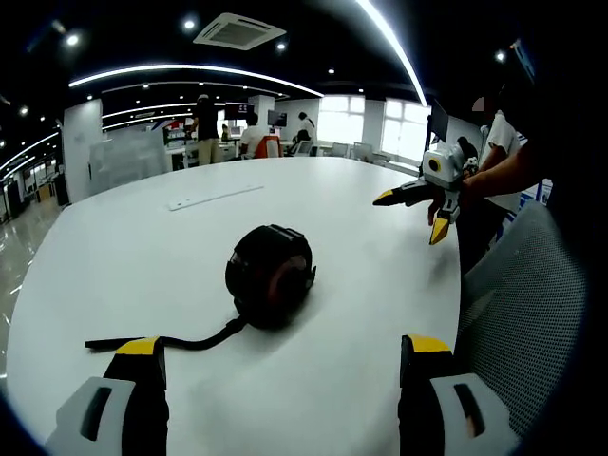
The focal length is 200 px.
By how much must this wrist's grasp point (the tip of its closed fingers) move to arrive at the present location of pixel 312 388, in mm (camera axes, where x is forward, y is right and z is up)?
(19, 11, -63)

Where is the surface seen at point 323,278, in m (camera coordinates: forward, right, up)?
(0.259, 0.037, -0.050)

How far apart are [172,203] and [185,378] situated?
1.518 feet

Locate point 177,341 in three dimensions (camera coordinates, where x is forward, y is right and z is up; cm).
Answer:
(15.2, -11.3, -9.7)

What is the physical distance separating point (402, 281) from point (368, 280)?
5.6 cm

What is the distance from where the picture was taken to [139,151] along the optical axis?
772 mm

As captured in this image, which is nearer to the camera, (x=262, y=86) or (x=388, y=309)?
(x=388, y=309)

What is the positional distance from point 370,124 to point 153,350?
21.887 feet

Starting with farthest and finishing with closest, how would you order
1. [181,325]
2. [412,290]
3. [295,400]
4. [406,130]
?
[406,130], [412,290], [181,325], [295,400]

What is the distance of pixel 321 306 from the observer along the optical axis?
21.7cm

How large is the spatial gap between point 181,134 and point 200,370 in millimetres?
5541

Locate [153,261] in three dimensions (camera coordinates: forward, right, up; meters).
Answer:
(0.254, -0.217, -0.032)

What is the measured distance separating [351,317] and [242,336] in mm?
116

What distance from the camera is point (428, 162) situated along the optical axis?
28.3 cm

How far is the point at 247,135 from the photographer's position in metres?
3.36

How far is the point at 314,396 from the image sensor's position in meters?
0.13

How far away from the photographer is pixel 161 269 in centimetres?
24.2

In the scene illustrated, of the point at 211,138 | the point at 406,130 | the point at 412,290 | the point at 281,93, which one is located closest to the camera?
the point at 412,290

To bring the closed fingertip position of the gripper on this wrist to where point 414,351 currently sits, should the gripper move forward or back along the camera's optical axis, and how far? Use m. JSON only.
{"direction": "back", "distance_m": 0.039}

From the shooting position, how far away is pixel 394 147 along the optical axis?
4.93 meters

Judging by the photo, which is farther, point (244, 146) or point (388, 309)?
point (244, 146)

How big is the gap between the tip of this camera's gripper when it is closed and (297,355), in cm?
6.5

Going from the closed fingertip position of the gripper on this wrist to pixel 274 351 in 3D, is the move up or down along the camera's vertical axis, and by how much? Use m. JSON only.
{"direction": "down", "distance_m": 0.043}

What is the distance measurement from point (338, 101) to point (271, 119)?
8.927 feet

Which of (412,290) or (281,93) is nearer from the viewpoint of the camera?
(412,290)

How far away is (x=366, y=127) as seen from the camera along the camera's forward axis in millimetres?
5264

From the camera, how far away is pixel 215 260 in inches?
10.76
